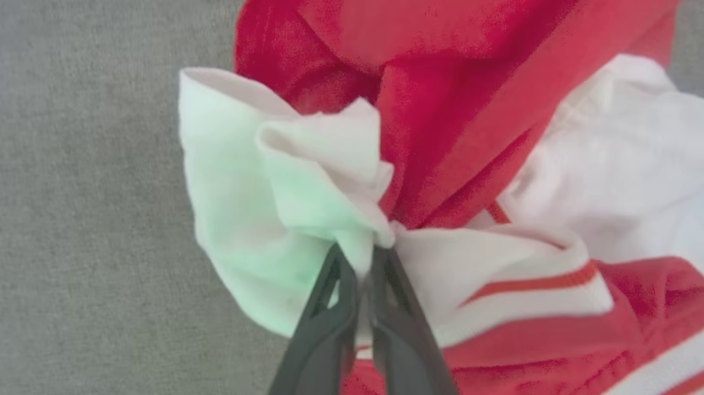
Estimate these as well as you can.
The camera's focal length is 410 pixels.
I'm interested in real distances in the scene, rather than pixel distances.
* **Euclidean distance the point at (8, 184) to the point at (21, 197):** 0.3 inches.
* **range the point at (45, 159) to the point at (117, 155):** 1.3 inches.
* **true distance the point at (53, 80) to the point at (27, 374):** 5.3 inches.
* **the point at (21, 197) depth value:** 7.2 inches.
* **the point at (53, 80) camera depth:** 7.1 inches.
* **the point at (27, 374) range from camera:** 7.4 inches.
